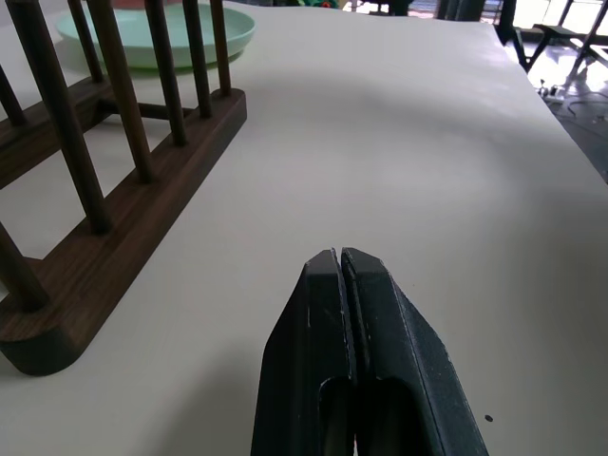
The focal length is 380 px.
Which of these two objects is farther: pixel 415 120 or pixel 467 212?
pixel 415 120

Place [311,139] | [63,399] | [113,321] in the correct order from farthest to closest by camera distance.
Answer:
[311,139]
[113,321]
[63,399]

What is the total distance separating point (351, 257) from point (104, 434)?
0.089 m

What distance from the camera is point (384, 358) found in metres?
0.061

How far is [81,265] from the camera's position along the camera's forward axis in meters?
0.137

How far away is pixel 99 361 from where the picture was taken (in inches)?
4.95

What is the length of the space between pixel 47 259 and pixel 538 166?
27.7 centimetres

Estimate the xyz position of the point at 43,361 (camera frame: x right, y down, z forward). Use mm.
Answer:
(-84, 42, 118)

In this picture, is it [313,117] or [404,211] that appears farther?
[313,117]

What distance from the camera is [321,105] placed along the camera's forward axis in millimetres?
300

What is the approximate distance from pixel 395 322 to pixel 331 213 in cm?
13.0

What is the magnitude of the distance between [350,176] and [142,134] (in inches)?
4.51

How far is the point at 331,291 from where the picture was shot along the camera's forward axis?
0.074 metres

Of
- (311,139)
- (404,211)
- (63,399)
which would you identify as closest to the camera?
(63,399)

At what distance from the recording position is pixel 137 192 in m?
0.174

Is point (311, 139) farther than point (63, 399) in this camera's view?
Yes

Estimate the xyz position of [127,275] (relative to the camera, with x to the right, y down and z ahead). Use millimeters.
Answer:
(-71, 18, 150)

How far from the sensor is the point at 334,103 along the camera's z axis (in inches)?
12.07

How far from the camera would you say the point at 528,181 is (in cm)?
23.0

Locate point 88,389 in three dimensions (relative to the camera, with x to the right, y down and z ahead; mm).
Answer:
(-69, 51, 118)

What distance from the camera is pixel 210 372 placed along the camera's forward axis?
0.407ft

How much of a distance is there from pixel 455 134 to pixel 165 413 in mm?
256

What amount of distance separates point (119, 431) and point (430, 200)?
0.577ft
